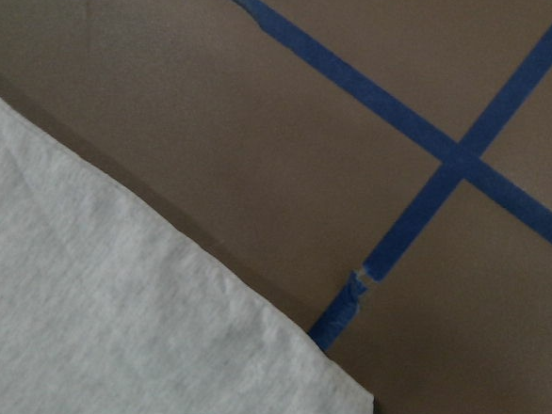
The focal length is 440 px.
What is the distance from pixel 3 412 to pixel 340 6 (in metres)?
0.227

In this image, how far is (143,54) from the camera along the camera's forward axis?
194mm

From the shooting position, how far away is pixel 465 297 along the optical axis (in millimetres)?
172

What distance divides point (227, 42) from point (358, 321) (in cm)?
13.1

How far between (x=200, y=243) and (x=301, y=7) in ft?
0.366

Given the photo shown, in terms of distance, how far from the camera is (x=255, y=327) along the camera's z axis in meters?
0.175

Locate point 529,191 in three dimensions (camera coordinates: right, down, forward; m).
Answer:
(0.100, -0.006, 0.173)

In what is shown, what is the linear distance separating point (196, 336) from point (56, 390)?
0.212ft

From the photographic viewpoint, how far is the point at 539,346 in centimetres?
16.8

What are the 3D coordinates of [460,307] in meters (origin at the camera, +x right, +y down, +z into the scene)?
(0.072, 0.039, 0.172)

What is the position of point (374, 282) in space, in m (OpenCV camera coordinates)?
(0.040, 0.030, 0.176)

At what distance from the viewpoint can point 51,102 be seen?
7.74 inches

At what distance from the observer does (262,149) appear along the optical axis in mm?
185

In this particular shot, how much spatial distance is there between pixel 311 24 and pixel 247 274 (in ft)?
0.363

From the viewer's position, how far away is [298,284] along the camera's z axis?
0.179 meters

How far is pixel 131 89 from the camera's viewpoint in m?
0.193

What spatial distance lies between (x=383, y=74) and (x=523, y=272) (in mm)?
96

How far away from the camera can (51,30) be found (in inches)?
7.87
